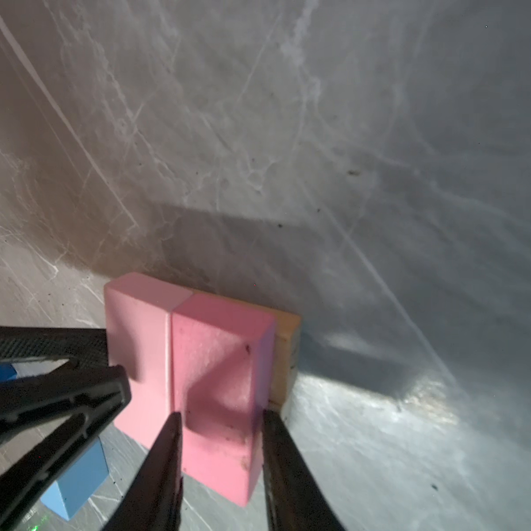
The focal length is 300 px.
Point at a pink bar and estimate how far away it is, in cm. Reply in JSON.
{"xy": [222, 332], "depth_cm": 8.4}
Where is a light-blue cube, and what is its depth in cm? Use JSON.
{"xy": [80, 480], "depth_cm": 18.1}
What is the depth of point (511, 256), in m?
0.072
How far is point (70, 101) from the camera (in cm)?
12.8
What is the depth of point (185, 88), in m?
0.101
